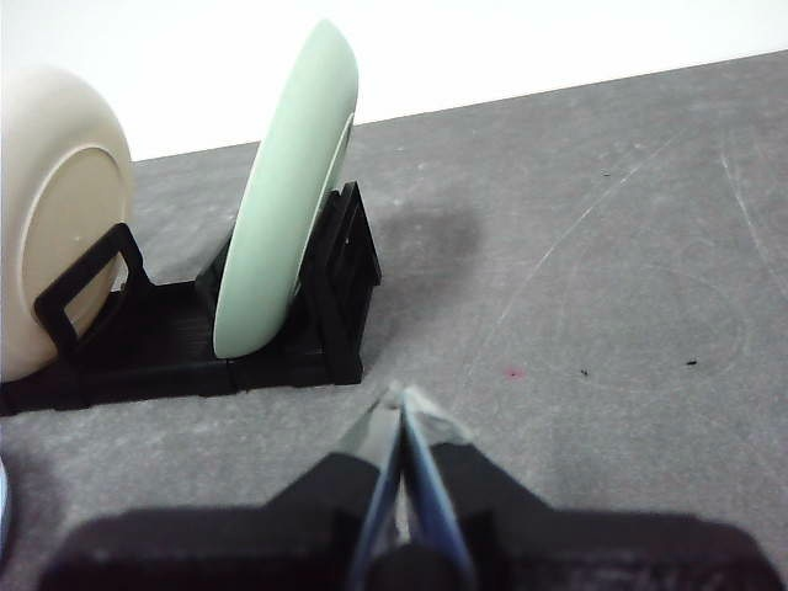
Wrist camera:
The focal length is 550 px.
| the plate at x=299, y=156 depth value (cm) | 24.0 |
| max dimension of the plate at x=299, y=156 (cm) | 17.5 |
